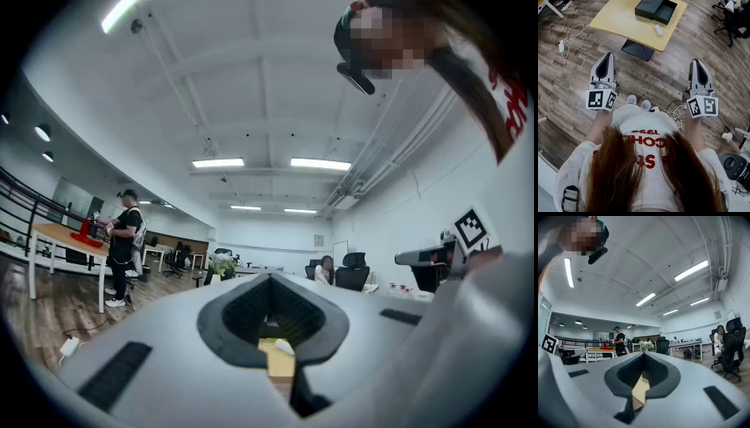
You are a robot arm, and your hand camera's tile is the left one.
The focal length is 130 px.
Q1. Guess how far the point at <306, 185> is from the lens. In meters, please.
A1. around 4.03m

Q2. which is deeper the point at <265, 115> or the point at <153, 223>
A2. the point at <153, 223>

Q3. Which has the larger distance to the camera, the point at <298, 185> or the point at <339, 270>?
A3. the point at <298, 185>

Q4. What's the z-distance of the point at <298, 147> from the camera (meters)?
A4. around 2.78m

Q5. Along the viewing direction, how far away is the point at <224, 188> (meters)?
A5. around 4.66m

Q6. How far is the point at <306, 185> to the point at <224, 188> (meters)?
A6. around 3.01m

